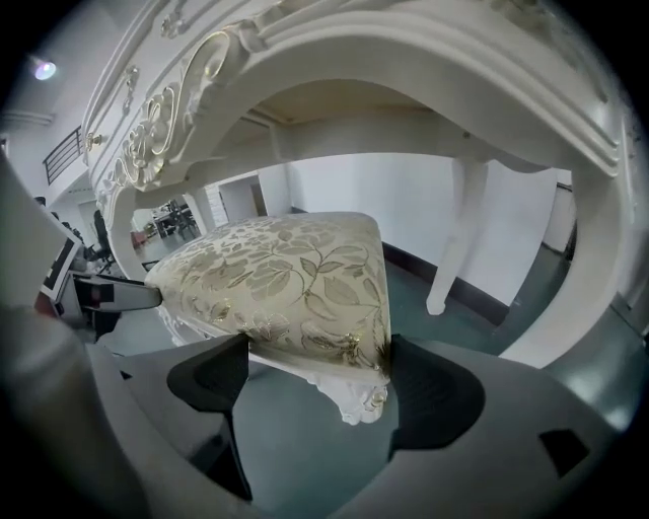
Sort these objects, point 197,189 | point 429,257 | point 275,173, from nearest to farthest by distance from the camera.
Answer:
point 197,189 < point 429,257 < point 275,173

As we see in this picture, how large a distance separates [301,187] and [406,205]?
48.05 inches

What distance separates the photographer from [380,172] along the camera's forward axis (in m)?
0.739

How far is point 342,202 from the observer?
1.098 m

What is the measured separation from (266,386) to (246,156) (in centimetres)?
64.4

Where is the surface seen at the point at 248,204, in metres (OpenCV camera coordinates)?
(-1.077, -0.789, 2.012)

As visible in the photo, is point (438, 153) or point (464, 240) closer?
point (438, 153)

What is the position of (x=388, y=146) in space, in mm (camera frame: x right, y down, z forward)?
(140, -245, 276)

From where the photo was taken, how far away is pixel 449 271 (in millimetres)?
402

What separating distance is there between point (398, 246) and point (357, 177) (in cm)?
49.2

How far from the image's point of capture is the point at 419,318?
1.727ft

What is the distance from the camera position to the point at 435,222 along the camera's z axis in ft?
1.914

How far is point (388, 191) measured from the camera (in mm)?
737

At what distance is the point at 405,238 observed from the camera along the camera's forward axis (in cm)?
75.2

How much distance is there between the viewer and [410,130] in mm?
241

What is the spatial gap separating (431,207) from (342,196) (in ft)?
2.118

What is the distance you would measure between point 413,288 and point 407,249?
211mm

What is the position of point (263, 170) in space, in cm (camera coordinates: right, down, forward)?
(-63.5, -92.2, 141.5)

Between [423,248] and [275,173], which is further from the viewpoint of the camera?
[275,173]

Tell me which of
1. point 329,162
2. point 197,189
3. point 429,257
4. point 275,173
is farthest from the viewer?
point 275,173

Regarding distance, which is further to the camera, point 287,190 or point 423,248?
point 287,190

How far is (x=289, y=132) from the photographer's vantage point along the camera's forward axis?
0.958 feet

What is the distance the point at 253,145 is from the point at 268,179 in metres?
1.415
